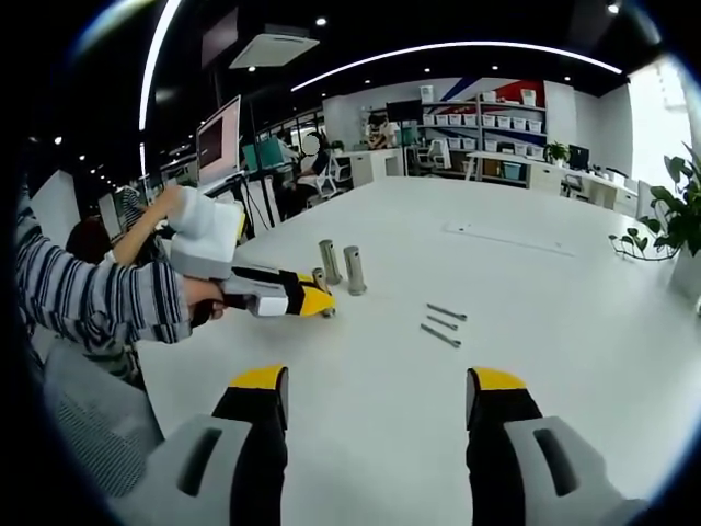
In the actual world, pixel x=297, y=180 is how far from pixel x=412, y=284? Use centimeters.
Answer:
247.8
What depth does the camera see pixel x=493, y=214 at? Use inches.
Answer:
21.1
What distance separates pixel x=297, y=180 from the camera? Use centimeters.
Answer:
242.2
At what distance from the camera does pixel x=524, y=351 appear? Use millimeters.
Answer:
190
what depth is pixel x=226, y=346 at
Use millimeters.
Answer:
244
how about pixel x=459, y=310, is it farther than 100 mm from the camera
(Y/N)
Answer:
Y
